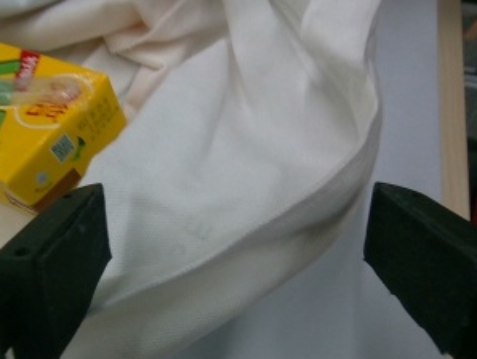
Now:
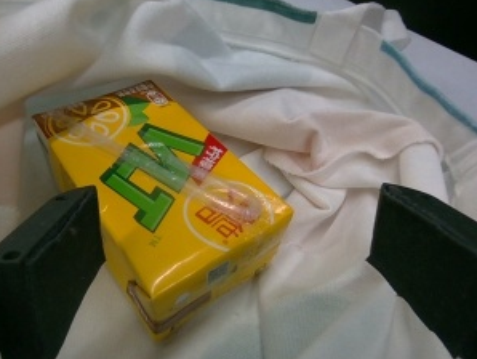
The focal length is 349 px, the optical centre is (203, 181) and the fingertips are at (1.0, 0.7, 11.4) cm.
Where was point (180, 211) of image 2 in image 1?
[12, 117]
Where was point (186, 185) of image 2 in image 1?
[12, 96]
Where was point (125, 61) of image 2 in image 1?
out of view
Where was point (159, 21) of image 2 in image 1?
out of view
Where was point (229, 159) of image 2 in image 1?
[46, 62]
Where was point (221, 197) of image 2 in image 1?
[45, 92]
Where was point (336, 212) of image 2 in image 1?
[176, 65]
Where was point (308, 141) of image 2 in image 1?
[134, 12]
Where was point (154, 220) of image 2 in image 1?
out of view
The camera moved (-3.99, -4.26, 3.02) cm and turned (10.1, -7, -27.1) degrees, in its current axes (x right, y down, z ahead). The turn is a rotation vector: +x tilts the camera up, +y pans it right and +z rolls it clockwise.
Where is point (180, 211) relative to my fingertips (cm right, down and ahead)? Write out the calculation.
Same point in image 1: (12, 117)
Lens distortion: small
Corrected for the turn = (12, 117) rotated by (-10.1, 7, 27.1) degrees = (100, 115)
Shift in y = 115 − 211 = -96 px
Pixels from centre = 115 − 181 = -66 px
Depth = (focal length × move down − pixels from centre × move ahead) / shift = (349 × (-4.26) − (-66) × 3.02) / (-96) = (-1486.74 − (-199.32)) / (-96) = -1287.42 / (-96) = 13.4 cm
Right of the camera = (x − centre x) × depth / focal length = (180 − 203) × 13.4 / 349 = -0.9 cm
Down from the camera = (y − centre y) × depth / focal length = (211 − 181) × 13.4 / 349 = 1.2 cm
Offset = (right, down, depth) − fingertips = (-0.9, 1.2, 13.4) − (1.0, 0.7, 11.4) = (-1.9, 0.5, 2.0) cm
Between the fingers? no
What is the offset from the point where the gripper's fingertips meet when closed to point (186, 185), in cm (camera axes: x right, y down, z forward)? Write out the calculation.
Same point in image 1: (12, 96)
Lens distortion: small
Corrected for the turn = (12, 96) rotated by (-10.1, 7, 27.1) degrees = (109, 99)
Shift in y = 99 − 185 = -86 px
Pixels from centre = 99 − 181 = -82 px
Depth = (focal length × move down − pixels from centre × move ahead) / shift = (349 × (-4.26) − (-82) × 3.02) / (-86) = (-1486.74 − (-247.64)) / (-86) = -1239.1 / (-86) = 14.4 cm
Right of the camera = (x − centre x) × depth / focal length = (186 − 203) × 14.4 / 349 = -0.7 cm
Down from the camera = (y − centre y) × depth / focal length = (185 − 181) × 14.4 / 349 = 0.2 cm
Offset = (right, down, depth) − fingertips = (-0.7, 0.2, 14.4) − (1.0, 0.7, 11.4) = (-1.7, -0.5, 3.0) cm
Between the fingers? no
